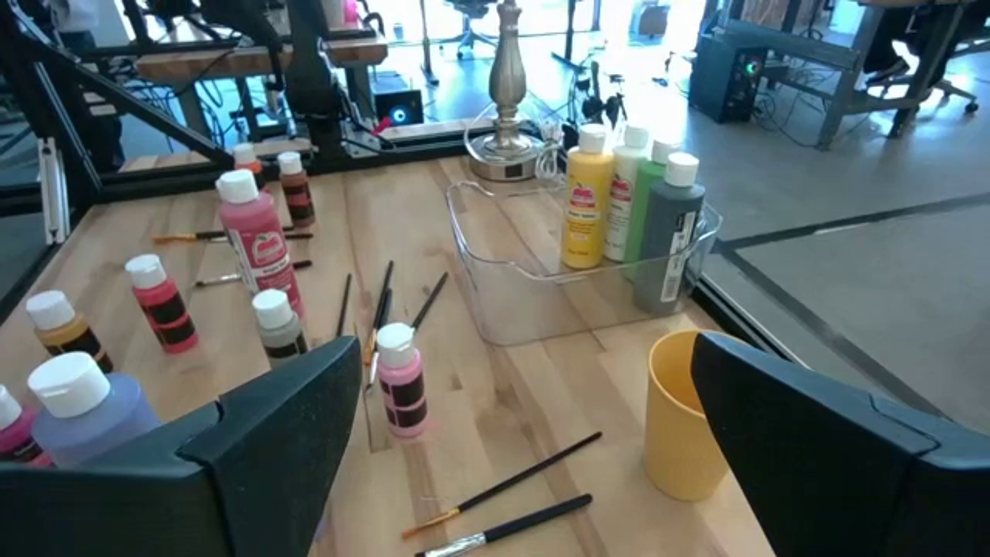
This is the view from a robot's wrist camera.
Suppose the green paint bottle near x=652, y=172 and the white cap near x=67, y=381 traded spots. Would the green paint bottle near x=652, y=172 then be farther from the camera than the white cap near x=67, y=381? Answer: no
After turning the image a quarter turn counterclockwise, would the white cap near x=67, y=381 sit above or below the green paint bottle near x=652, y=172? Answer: below
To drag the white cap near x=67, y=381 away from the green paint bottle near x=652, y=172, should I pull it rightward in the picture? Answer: no
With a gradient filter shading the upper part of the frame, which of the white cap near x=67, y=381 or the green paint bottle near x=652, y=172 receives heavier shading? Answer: the green paint bottle
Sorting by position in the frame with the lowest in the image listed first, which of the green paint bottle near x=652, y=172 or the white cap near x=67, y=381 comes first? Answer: the white cap
